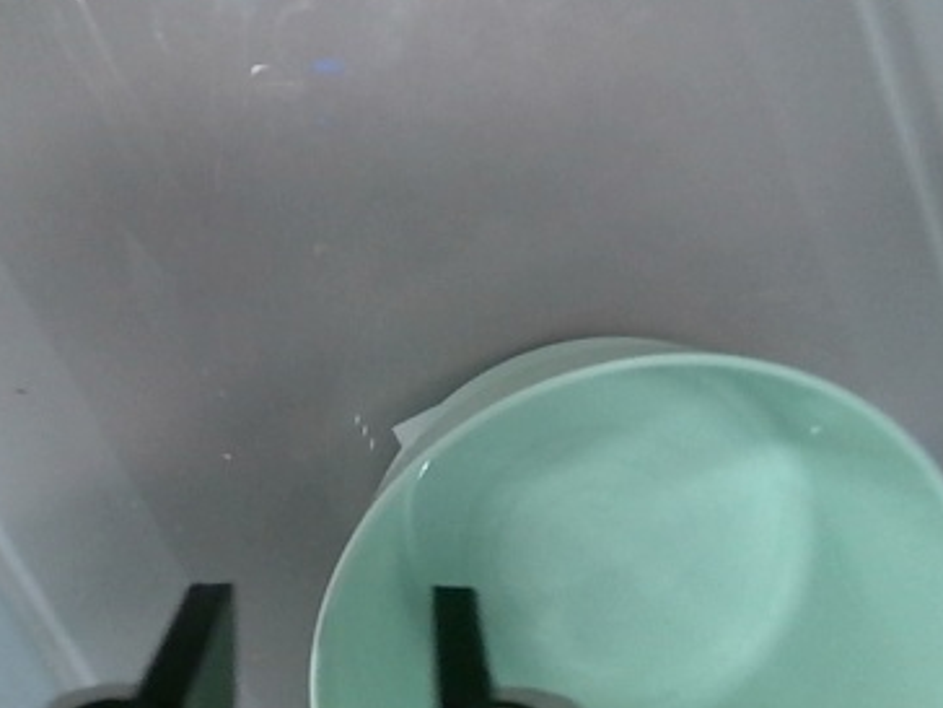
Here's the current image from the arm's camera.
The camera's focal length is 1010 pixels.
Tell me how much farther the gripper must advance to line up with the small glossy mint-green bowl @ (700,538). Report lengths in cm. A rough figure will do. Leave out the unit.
5

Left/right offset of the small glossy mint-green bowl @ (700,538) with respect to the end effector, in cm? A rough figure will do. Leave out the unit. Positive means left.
-8

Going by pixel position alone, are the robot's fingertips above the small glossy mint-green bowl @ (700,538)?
no

